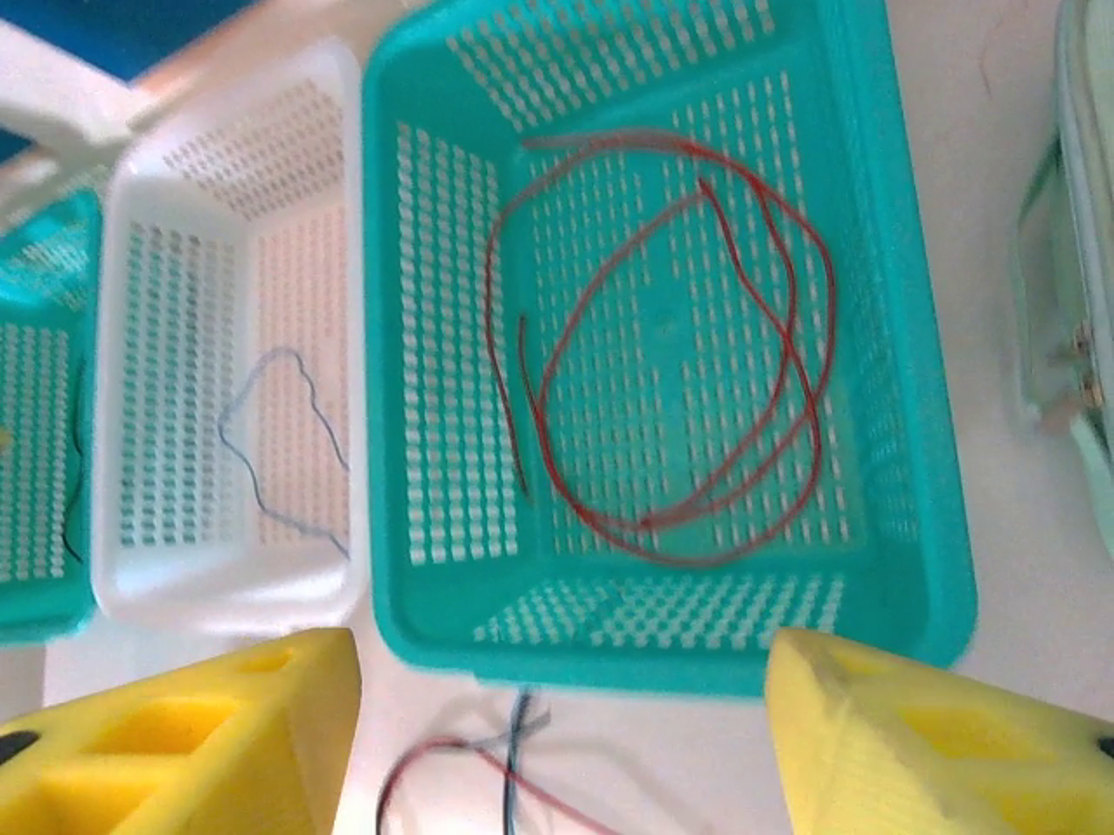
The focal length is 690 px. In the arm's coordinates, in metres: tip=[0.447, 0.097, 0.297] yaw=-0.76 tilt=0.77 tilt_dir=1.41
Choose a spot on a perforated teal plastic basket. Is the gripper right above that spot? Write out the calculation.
Perforated teal plastic basket: pixel (496, 587)
Going straight down, the gripper lands at: (833, 560)
Error right in the picture ~ -0.174 m
Error up in the picture ~ -0.019 m
Picture right, in the arm's axes = (cos(yaw), sin(yaw)) = (cos(-0.76), sin(-0.76)) = (0.725, -0.689)
Picture up, in the arm's axes = (-sin(yaw), cos(yaw)) = (0.689, 0.725)
Move = error right * picture right + error up * picture up = -0.174 * (0.725, -0.689) + (-0.019) * (0.689, 0.725) = (-0.139, 0.106) m
New position = tip + move = (0.447, 0.097) + (-0.139, 0.106) = (0.308, 0.203) m
Distance to move = sqrt((-0.139)**2 + 0.106**2) = 0.175 m
Lined up (within 0.02 m)? 0.175 >= 0.02, so no
